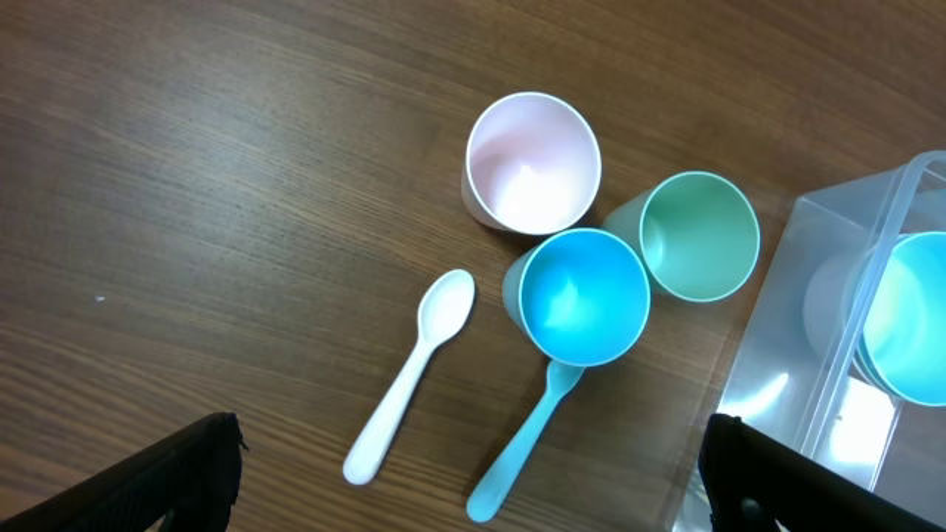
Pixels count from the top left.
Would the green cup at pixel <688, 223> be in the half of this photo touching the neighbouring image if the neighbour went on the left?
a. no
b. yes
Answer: a. no
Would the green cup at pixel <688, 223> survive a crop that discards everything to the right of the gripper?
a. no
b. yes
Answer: a. no
